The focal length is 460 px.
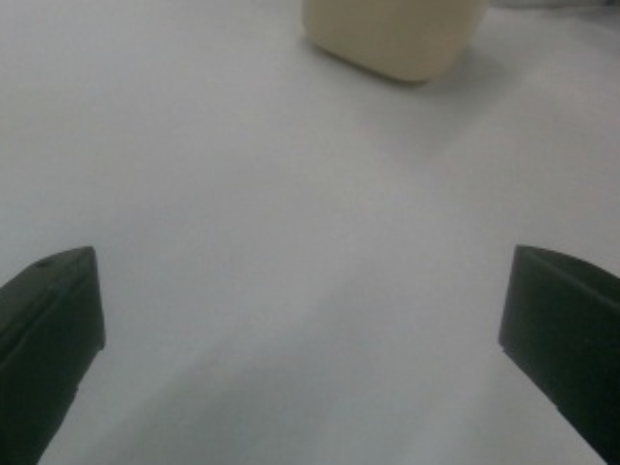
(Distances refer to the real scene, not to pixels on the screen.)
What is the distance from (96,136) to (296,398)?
134 millimetres

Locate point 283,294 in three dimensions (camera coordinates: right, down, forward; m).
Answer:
(-0.009, 0.021, 0.155)

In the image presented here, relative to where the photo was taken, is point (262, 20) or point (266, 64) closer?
point (266, 64)

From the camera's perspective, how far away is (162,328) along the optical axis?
0.140 metres

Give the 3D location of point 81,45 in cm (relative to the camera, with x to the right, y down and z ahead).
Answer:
(-11.6, -9.5, 22.3)

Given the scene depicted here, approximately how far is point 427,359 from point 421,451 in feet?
0.091

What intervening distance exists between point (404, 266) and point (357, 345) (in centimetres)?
3.7

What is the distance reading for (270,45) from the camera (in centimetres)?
24.6

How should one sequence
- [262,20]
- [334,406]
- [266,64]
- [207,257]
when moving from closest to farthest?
1. [334,406]
2. [207,257]
3. [266,64]
4. [262,20]

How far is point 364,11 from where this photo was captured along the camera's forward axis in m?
0.212

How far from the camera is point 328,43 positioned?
234mm

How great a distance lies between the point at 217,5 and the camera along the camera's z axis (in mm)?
265

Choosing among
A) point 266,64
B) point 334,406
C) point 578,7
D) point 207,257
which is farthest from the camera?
point 578,7

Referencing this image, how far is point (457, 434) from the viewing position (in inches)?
5.37

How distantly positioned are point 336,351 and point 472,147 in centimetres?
12.2

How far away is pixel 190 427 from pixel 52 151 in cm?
12.5

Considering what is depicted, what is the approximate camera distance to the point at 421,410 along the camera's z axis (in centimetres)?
13.9

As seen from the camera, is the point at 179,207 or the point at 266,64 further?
the point at 266,64

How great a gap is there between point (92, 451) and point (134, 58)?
0.183 m

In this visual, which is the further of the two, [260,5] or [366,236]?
[260,5]

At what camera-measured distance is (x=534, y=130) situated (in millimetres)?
231

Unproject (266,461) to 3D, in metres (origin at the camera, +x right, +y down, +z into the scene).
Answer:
(-0.012, 0.062, 0.123)

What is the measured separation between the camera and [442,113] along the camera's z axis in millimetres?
229
